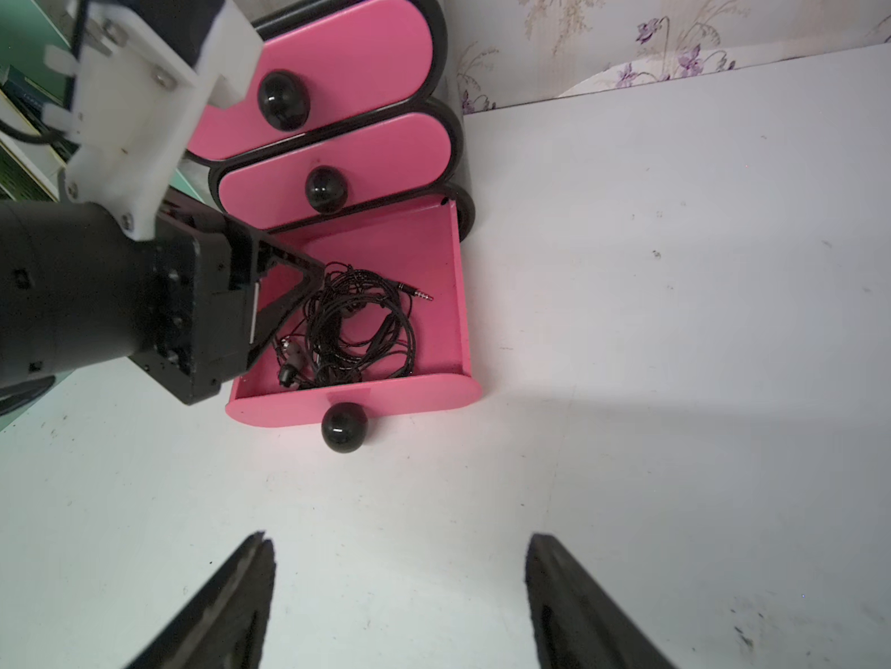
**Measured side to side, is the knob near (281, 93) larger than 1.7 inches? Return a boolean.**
False

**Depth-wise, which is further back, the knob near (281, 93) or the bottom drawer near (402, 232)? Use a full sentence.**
Out of the knob near (281, 93) and the bottom drawer near (402, 232), the one further from the camera is the bottom drawer.

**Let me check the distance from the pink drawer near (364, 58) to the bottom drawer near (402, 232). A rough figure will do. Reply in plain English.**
Straight-line distance, the pink drawer near (364, 58) to the bottom drawer near (402, 232): 6 inches.

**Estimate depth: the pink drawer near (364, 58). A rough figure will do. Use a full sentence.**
The camera is separated from the pink drawer near (364, 58) by 9 inches.

